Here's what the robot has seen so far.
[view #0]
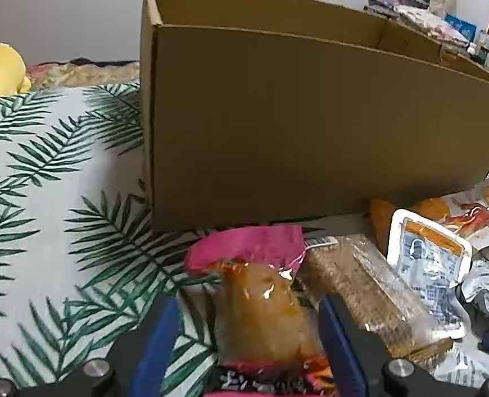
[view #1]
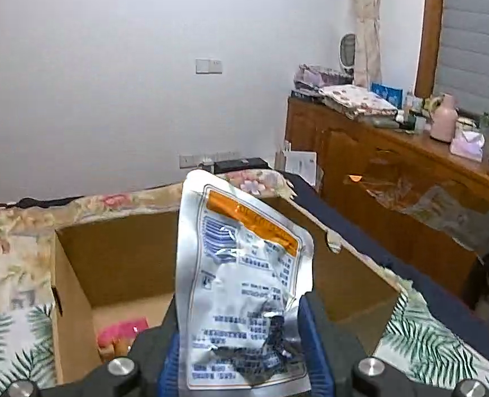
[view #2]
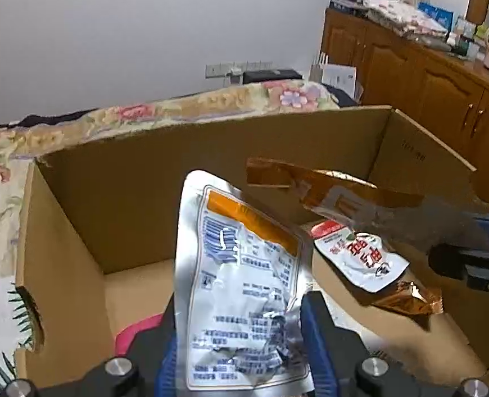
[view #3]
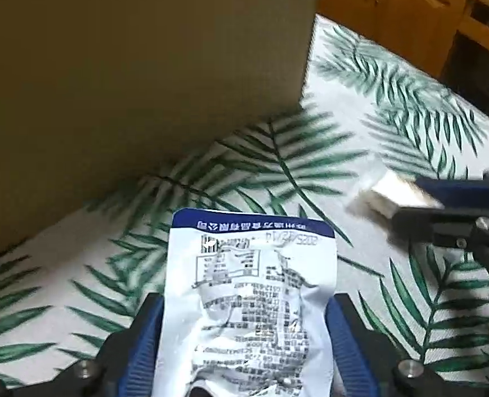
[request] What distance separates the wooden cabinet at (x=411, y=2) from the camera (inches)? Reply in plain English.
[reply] The depth of the wooden cabinet at (x=411, y=2) is 42in.
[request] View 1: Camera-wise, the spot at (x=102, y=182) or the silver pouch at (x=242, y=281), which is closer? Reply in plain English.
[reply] Checking the spot at (x=102, y=182) against the silver pouch at (x=242, y=281), the one with less depth is the silver pouch at (x=242, y=281).
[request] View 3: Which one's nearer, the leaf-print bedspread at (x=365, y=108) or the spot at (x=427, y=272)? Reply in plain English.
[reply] Of the leaf-print bedspread at (x=365, y=108) and the spot at (x=427, y=272), the one in front from the camera's view is the spot at (x=427, y=272).
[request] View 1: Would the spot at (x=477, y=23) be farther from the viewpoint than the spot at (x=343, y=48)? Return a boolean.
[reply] false
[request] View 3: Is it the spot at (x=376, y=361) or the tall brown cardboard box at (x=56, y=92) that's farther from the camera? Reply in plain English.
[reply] Between the spot at (x=376, y=361) and the tall brown cardboard box at (x=56, y=92), the one lying at greater depth is the tall brown cardboard box at (x=56, y=92).
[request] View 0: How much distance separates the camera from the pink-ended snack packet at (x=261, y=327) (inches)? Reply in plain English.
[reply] The estimated depth of the pink-ended snack packet at (x=261, y=327) from the camera is 5in.
